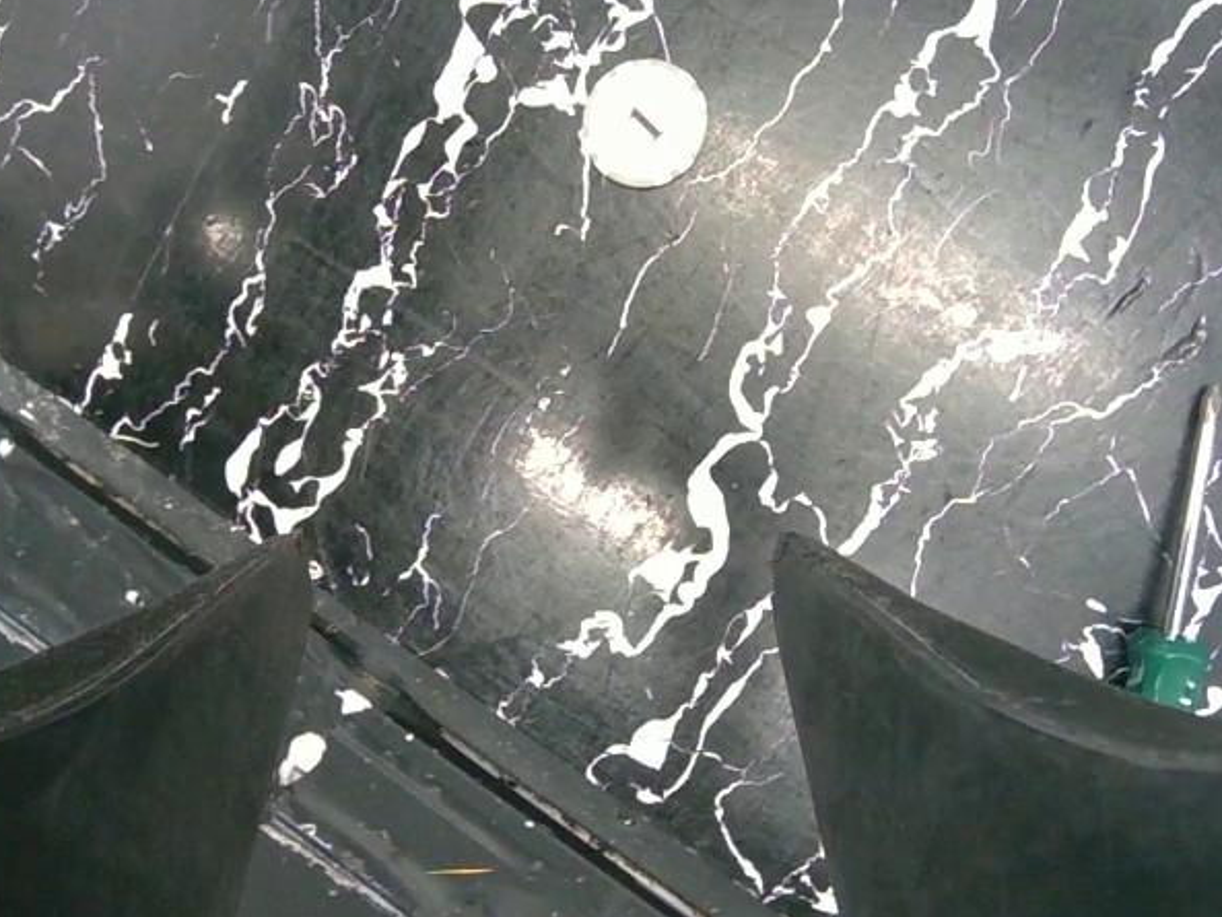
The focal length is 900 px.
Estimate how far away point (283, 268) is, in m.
0.32
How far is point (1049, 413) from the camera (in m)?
0.27
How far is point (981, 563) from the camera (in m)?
0.28
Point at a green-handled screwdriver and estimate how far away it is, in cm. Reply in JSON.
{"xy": [1169, 660], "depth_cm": 25.8}
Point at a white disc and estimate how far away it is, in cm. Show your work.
Location: (641, 134)
Opposite edges: (643, 60), (643, 186)
Size in pixels = 186 - 60 = 126 px
Physical size ≈ 3.9 cm
Distance from the camera = focal length × physical size / size in pixels = 900 × 3.9 / 126 = 27.9 cm
